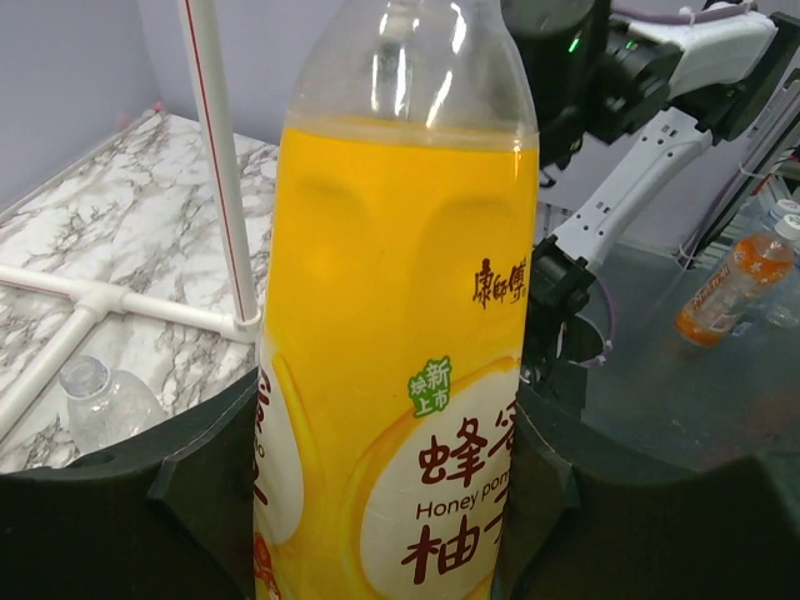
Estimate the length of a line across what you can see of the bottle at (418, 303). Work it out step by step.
True span ≈ 4.7 cm
Edges: (268, 288), (524, 314)
Span in the image = √((524 − 268)² + (314 − 288)²) = 257 px
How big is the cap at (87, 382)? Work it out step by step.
True span ≈ 2.9 cm
Edges: (67, 362), (98, 393)
Span in the image = √((98 − 67)² + (393 − 362)²) = 44 px
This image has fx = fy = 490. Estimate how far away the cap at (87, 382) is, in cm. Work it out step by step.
Distance = focal length × true span ÷ span in the image = 490 × 2.9 ÷ 44 = 32.3 cm
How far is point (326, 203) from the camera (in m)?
0.079
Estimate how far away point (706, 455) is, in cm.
60.4
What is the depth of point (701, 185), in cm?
78.5
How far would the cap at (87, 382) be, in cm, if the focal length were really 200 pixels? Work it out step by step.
Distance = focal length × true span ÷ span in the image = 200 × 2.9 ÷ 44 = 13.2 cm
